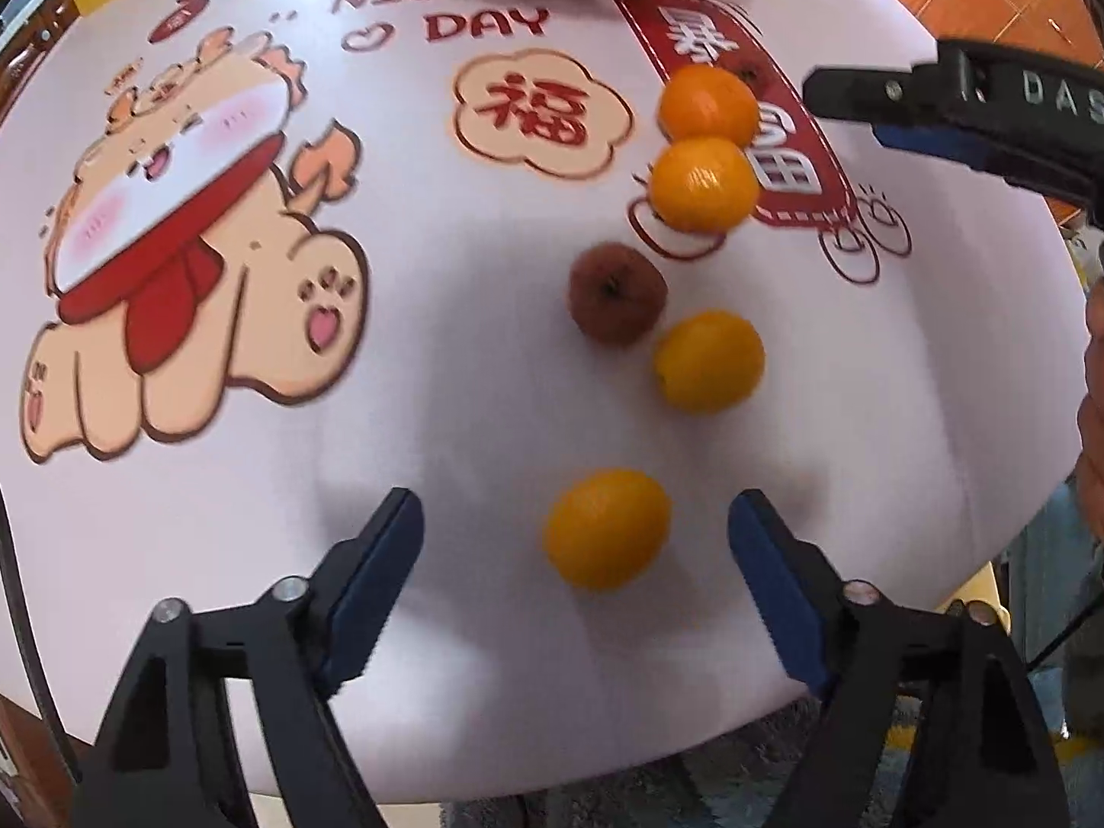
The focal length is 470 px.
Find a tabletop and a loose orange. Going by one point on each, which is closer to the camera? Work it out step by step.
Tabletop: at (436, 314), depth ~ 15.0 cm
Loose orange: at (608, 539), depth ~ 11.1 cm
Comparison: 11.1 < 15.0
Answer: loose orange
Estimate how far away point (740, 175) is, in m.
0.146
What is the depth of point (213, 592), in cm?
11.0
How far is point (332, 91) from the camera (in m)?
0.172
